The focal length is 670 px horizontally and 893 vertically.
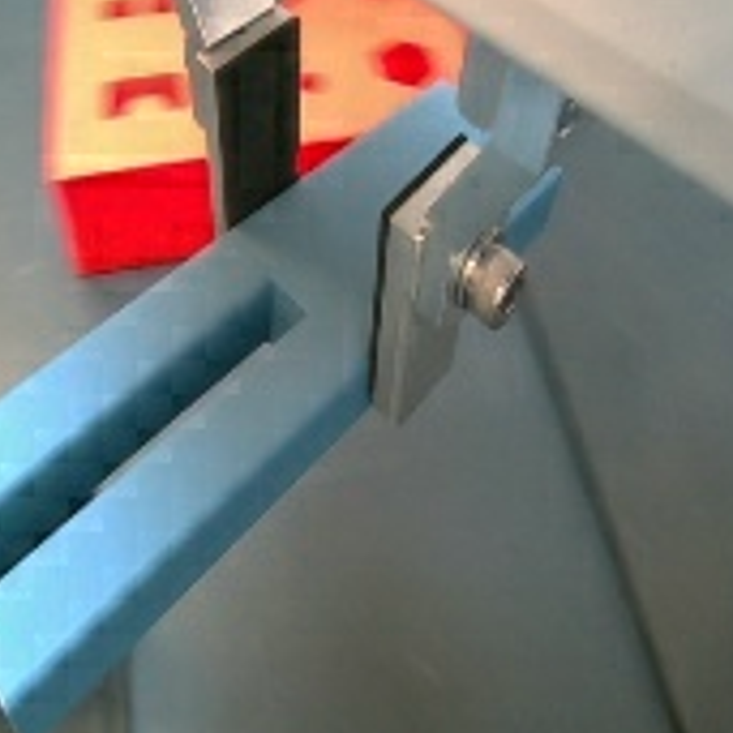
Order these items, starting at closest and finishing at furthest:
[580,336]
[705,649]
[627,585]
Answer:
[705,649], [627,585], [580,336]

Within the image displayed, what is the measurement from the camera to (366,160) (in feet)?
0.556

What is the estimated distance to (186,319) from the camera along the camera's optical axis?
0.444 ft

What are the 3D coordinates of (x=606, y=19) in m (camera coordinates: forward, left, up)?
(0.070, -0.023, 0.026)

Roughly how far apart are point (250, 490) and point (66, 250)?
0.920 ft

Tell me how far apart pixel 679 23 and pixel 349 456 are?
0.251m

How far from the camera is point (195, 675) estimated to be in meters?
0.252

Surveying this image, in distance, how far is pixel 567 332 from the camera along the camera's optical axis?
337 millimetres

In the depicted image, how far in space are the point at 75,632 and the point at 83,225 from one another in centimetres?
26.3

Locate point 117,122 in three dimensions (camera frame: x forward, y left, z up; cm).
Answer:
(33.3, 12.6, 9.3)

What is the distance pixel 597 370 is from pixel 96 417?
25.3 cm

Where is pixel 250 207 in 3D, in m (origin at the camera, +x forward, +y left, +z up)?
(0.160, 0.028, 0.028)

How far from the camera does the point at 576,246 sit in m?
0.347

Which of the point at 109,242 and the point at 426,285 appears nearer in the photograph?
the point at 426,285

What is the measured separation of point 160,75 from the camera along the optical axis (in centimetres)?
35.5

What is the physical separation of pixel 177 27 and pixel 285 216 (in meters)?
0.265

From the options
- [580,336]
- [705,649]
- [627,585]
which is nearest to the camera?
[705,649]

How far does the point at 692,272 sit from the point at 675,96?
0.256 metres

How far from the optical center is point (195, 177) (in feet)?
1.085

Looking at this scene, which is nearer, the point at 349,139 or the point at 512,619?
the point at 512,619

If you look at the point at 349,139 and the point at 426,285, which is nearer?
the point at 426,285

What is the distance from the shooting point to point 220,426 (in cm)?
12.5

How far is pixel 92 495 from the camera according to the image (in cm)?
12.4
